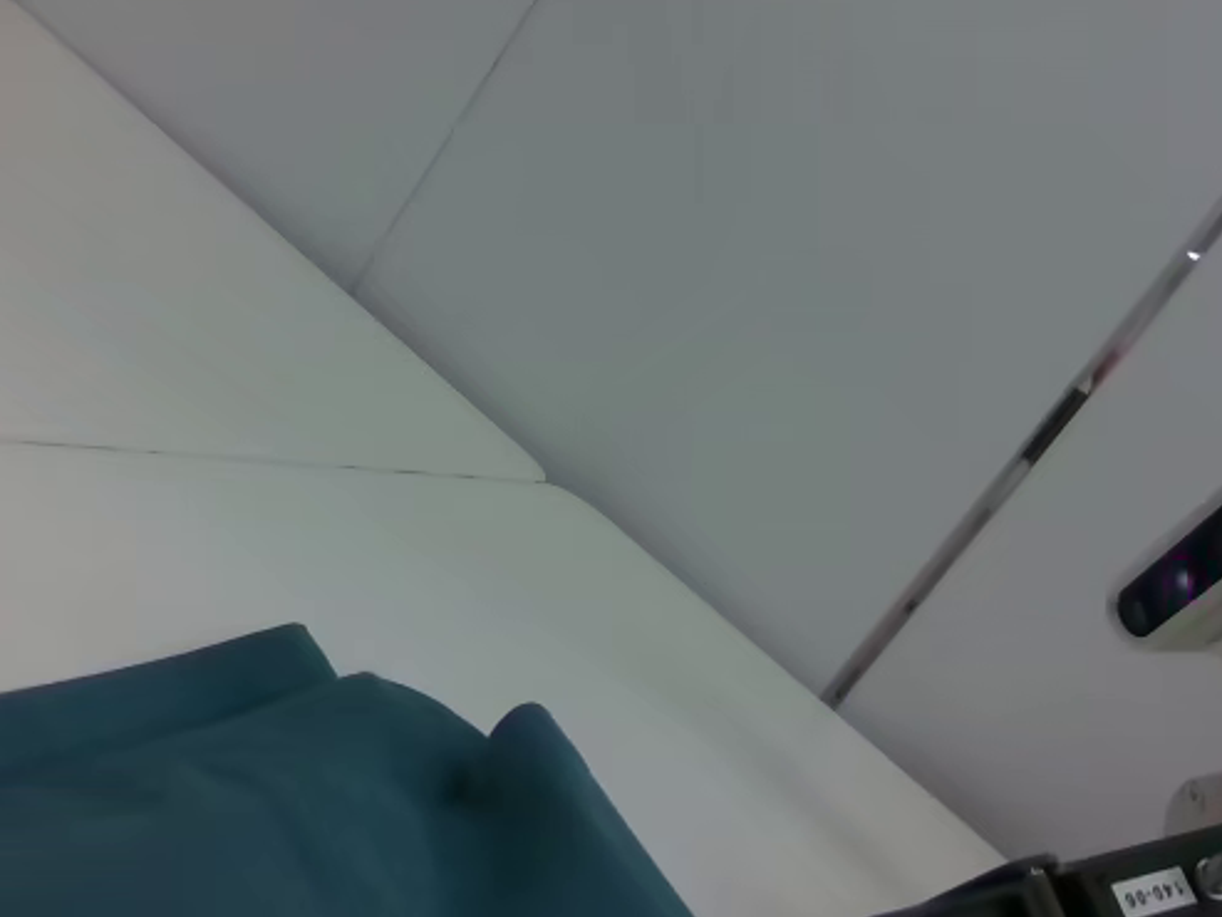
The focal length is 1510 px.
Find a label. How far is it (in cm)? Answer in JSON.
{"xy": [1151, 895], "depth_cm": 39.6}
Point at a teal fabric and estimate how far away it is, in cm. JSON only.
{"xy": [241, 821], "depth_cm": 37.9}
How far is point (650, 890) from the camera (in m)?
0.423
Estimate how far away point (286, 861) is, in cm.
36.9
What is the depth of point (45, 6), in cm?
109.0
